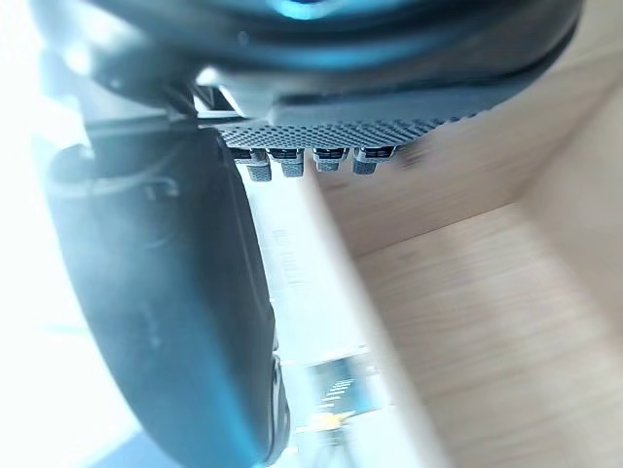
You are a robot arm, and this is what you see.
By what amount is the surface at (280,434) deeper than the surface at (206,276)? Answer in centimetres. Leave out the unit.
2.6

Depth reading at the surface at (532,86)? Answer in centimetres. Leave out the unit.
28.7

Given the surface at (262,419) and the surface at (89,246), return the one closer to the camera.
surface at (89,246)

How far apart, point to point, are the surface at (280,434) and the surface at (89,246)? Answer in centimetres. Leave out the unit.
6.6

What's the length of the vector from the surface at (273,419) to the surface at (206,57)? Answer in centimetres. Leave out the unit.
7.9

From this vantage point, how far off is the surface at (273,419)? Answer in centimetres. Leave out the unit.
7.4

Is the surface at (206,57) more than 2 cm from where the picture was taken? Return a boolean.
True

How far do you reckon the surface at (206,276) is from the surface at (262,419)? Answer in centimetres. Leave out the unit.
4.0

